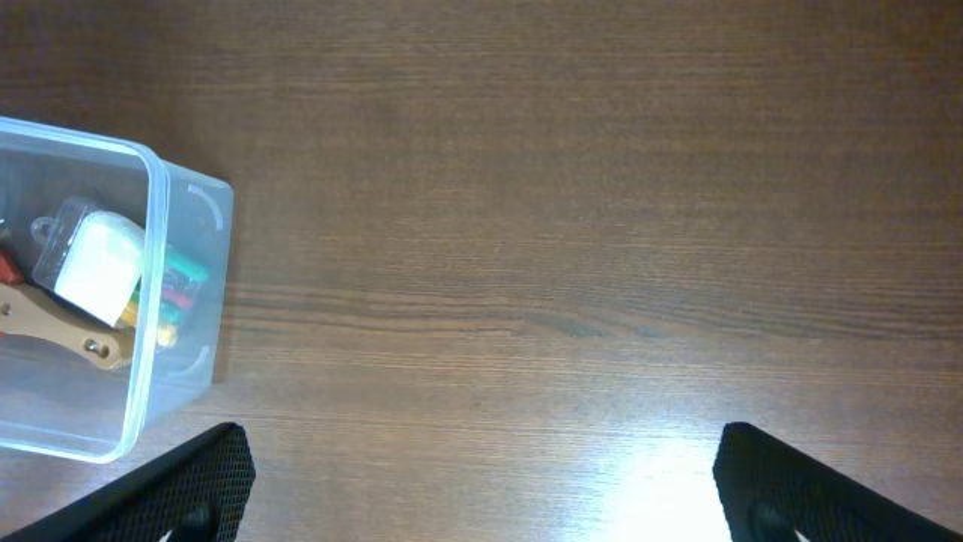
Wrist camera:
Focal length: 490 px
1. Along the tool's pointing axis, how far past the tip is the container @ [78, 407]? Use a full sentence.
Projected onto the approach axis, the distance from the fingertips to the container @ [78, 407] comes to 0.228 meters.
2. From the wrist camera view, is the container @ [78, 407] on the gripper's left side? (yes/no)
yes
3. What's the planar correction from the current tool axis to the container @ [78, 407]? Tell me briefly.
Move 0.316 meters left and 0.186 meters down.
